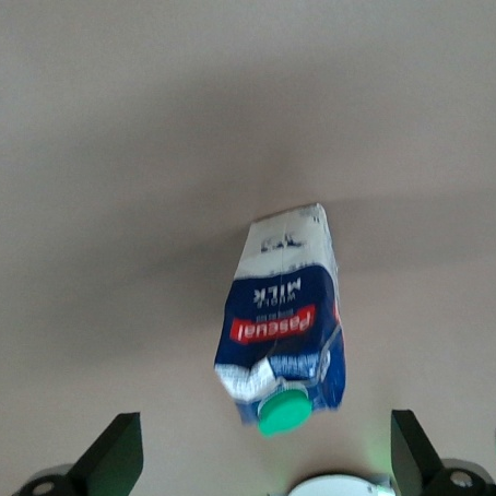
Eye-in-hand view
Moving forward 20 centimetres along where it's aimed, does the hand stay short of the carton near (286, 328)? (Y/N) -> N
